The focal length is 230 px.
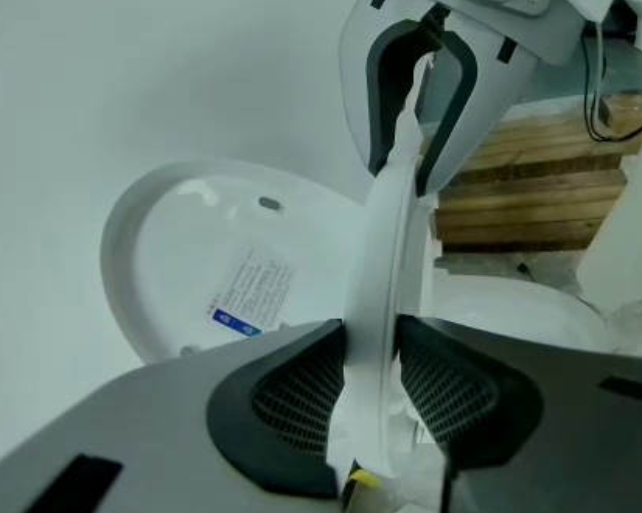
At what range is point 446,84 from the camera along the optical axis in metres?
1.20

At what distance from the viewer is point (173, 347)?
0.31 m

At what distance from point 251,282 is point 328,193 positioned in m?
0.20

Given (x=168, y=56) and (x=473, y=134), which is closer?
(x=473, y=134)

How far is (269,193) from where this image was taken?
41.3 centimetres

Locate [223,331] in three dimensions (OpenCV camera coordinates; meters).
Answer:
(-0.149, 0.116, 0.359)

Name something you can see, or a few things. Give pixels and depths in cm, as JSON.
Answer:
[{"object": "bowl", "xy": [527, 314], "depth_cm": 43.1}, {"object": "white toilet seat", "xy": [389, 260], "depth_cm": 11.7}]

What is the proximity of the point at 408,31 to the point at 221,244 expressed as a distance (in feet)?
1.22

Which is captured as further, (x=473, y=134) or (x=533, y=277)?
(x=533, y=277)

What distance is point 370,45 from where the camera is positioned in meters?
0.09

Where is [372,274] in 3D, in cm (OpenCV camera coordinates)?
(2.6, 1.0, 11.8)

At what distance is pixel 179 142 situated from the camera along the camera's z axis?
35.2 centimetres

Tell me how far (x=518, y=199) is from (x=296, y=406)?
1144 mm

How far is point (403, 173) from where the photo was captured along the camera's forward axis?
125mm

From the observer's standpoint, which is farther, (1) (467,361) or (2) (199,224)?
(2) (199,224)

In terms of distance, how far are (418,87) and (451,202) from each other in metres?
0.85

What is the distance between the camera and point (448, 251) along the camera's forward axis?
1.02 metres

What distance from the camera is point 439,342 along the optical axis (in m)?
0.08
